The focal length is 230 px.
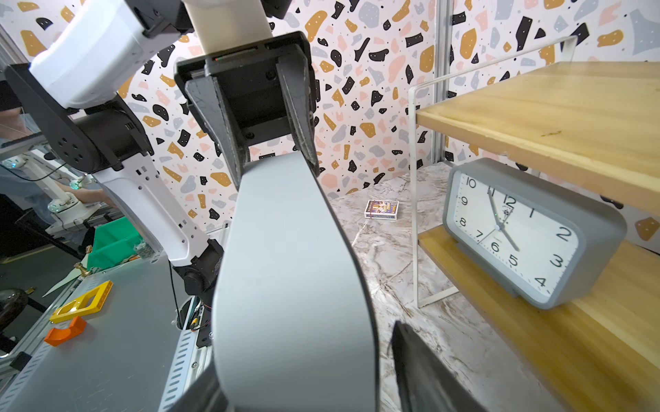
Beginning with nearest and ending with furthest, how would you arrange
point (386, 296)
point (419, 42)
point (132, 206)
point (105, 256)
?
1. point (132, 206)
2. point (386, 296)
3. point (419, 42)
4. point (105, 256)

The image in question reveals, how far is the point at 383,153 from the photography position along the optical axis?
2.710ft

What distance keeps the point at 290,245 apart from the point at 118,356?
66.2 cm

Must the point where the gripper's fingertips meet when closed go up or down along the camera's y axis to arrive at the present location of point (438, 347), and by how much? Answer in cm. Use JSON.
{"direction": "down", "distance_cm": 16.4}

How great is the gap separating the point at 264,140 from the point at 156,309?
592 millimetres

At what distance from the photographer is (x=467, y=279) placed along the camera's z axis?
0.915 feet

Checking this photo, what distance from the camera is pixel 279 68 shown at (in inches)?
6.26

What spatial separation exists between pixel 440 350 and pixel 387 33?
2.393 ft

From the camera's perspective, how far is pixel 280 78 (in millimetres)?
158

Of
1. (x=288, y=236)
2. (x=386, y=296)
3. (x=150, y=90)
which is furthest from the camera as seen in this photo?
(x=150, y=90)

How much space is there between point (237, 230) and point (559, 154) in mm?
184

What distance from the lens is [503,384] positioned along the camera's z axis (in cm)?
31.9

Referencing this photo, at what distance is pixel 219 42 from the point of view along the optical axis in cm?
16.4

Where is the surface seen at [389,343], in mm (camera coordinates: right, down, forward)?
(110, 221, 392)

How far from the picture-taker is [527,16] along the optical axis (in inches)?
18.56

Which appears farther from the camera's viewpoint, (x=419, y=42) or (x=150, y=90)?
(x=419, y=42)

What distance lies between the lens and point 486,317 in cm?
24.5

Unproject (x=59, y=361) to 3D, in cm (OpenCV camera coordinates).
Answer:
(-59.1, 32.7, 51.3)

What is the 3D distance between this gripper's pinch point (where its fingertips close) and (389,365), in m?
0.348

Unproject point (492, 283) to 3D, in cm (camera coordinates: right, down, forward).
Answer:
(19.4, 8.5, 26.8)

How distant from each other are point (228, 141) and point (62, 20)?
705mm

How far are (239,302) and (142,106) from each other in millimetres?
762

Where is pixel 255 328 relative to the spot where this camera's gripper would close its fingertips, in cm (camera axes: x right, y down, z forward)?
(-1.8, -2.1, -3.7)

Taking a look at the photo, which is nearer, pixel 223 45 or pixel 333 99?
pixel 223 45

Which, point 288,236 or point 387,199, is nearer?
point 288,236

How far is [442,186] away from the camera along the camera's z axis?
2.309ft

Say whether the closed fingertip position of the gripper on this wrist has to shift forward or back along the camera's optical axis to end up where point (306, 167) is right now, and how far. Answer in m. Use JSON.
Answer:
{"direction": "forward", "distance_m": 0.037}
